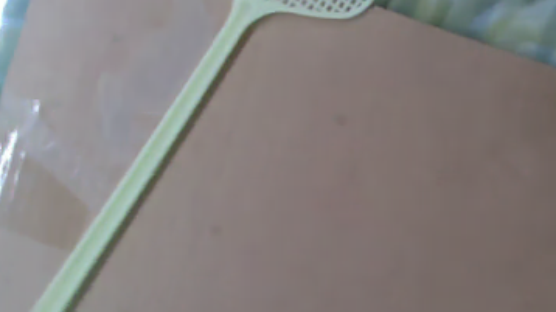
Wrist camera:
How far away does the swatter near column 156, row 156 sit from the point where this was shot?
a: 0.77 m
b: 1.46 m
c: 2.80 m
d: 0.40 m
d
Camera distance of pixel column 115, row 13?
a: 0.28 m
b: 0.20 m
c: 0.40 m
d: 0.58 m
c
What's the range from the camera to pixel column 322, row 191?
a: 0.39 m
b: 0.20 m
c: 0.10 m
a
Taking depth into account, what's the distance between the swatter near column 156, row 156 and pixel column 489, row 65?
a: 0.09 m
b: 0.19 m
b
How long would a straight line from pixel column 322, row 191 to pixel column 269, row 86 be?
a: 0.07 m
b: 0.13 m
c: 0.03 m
a
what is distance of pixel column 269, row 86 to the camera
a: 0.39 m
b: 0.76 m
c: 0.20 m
a
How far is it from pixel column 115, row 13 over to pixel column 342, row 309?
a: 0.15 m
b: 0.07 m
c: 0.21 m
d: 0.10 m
c
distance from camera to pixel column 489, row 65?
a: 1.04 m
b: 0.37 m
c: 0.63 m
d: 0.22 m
b
